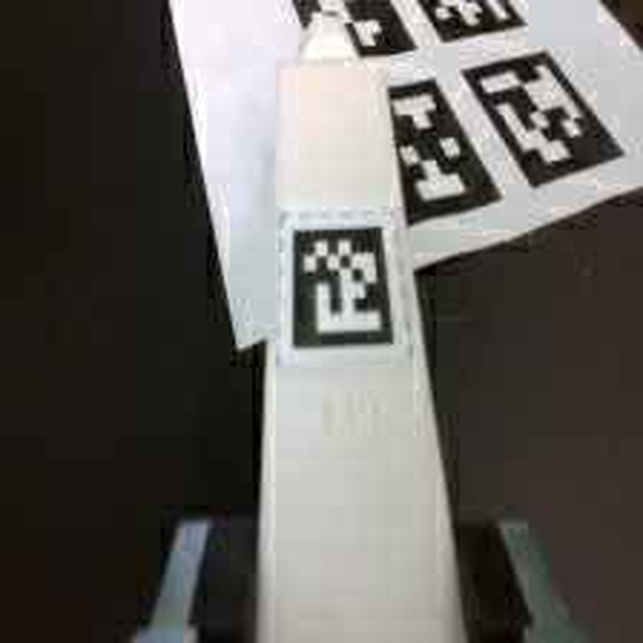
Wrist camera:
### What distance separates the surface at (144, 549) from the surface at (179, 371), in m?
Estimated: 0.029m.

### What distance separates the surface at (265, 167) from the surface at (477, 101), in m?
Estimated: 0.093m.

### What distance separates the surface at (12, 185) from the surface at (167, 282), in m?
Estimated: 0.057m.

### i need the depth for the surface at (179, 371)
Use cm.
Roughly 12.1cm from the viewpoint.

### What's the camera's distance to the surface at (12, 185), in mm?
Depth: 144mm.

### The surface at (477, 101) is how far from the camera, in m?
Close to 0.190m.

